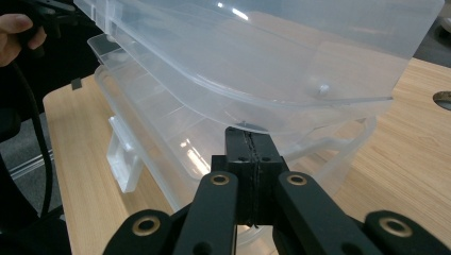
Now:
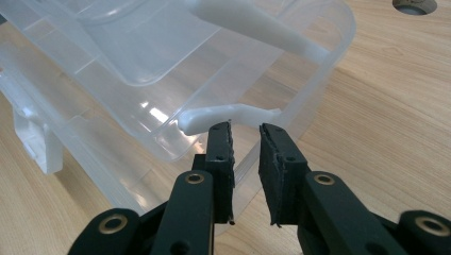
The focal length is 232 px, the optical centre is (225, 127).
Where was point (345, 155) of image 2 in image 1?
hidden
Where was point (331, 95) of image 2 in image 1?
[364, 169]
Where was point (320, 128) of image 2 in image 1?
[351, 197]
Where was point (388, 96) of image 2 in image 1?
[420, 180]
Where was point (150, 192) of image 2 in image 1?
hidden
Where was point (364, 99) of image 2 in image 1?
[395, 179]
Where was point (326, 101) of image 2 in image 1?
[358, 174]
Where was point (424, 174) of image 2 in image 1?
out of view
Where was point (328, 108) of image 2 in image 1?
[360, 181]
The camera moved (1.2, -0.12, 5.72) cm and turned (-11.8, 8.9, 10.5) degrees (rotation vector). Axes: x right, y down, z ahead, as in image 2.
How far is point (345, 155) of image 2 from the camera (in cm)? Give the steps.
In image 1: hidden, so can't triangulate
Depth by eye ≈ 20.7 cm
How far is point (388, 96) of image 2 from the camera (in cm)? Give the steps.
In image 1: (420, 180)
Lens distortion: small
With the camera's turn undone = (420, 180) rotated by (11.8, -8.9, -10.5) degrees = (365, 100)
Disparity in x = 365 - 388 = -23 px
Pixels from centre = 365 - 225 = 140 px
Depth = (focal length × move right - pixels from centre × move ahead) / disparity = (232 × 1.2 - 140 × 5.72) / (-23) = (278.4 - 800.8) / (-23) = -522.4 / (-23) = 22.7 cm
